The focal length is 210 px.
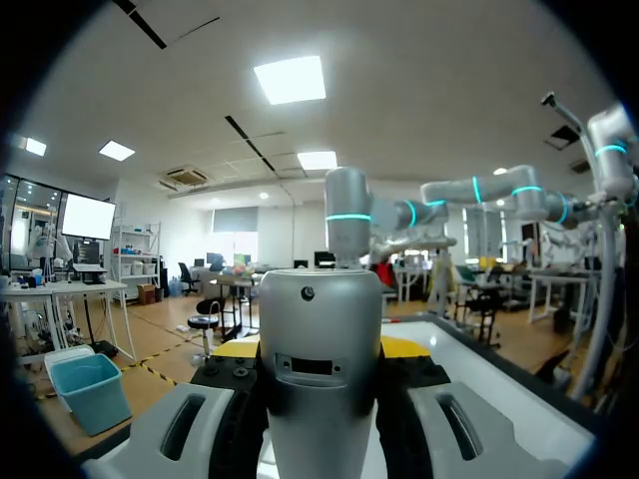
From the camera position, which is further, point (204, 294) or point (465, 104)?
point (204, 294)

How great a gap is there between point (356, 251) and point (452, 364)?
1.127 ft

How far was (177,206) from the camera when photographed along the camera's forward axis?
14.717 ft

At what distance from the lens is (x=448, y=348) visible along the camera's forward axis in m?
0.44

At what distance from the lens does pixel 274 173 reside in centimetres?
380.3

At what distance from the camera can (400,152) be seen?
2901 mm

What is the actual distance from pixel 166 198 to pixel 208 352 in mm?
4387

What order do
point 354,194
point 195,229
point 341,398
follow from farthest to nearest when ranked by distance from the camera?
point 195,229 > point 354,194 > point 341,398

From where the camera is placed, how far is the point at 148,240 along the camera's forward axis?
3.64 meters

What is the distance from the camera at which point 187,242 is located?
4.84 meters

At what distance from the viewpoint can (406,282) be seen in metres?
4.16

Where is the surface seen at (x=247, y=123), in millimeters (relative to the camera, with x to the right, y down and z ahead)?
(-953, -1525, 2160)

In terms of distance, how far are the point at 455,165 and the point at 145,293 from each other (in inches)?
247.65

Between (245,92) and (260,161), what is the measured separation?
5.540 feet

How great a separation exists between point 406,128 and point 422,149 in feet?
2.05

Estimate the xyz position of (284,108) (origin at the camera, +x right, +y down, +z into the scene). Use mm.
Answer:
(-450, -1541, 1956)

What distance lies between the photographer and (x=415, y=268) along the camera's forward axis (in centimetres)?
427.7

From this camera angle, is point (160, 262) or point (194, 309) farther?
point (160, 262)

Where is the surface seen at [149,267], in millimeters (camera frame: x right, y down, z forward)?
(-3797, 456, 3407)

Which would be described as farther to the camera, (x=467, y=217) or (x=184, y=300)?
(x=467, y=217)

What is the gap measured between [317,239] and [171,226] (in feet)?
12.38

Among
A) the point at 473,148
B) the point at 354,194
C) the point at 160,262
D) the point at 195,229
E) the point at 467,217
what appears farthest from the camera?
the point at 195,229

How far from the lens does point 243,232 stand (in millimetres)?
5084
